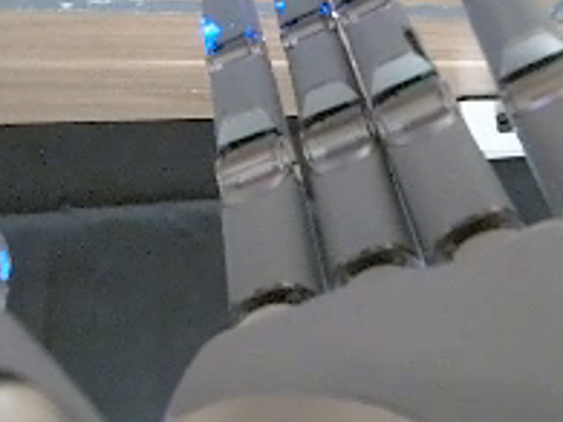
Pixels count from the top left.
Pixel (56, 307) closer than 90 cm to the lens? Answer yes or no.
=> yes
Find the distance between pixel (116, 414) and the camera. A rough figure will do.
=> 51 cm
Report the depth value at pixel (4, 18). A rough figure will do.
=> 31 cm
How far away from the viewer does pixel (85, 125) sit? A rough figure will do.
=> 52 cm
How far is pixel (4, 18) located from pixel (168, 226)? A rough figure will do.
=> 25 cm
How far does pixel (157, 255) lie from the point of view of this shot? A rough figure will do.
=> 53 cm
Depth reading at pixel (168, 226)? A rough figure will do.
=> 53 cm
